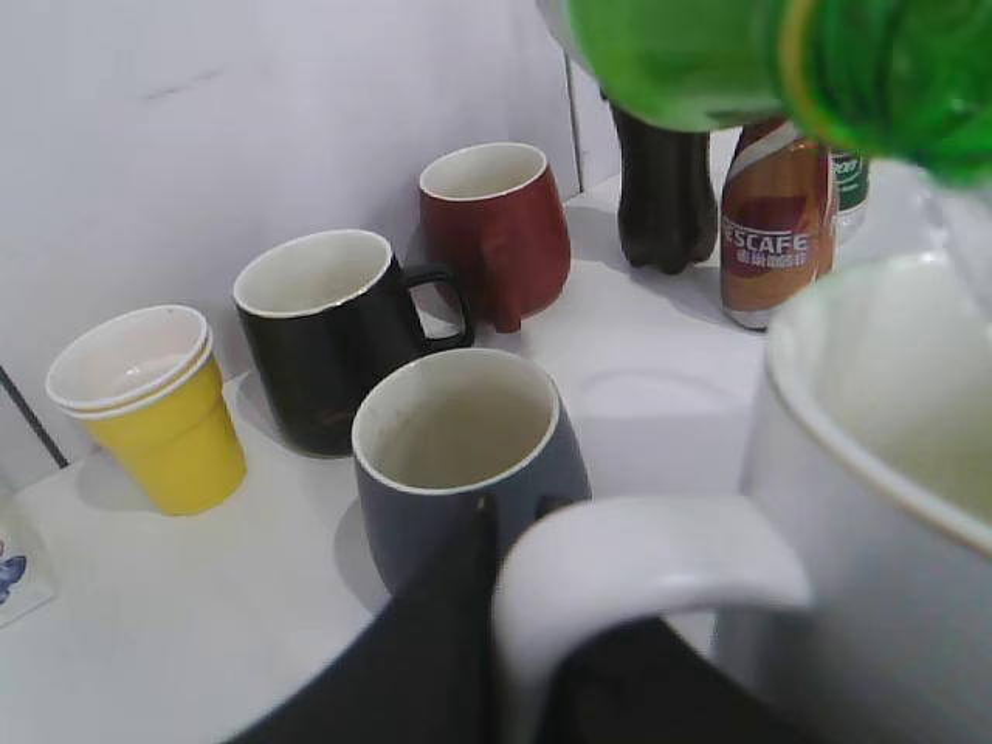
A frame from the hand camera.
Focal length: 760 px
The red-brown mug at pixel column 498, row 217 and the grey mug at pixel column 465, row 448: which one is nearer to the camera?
The grey mug
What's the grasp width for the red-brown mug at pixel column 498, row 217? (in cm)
9.1 cm
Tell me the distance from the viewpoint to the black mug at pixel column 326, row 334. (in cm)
36.1 cm
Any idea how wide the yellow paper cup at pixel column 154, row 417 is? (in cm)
6.4 cm
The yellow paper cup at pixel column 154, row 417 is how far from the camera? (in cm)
33.8 cm
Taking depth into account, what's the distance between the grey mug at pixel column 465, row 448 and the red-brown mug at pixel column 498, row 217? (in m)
0.159 m
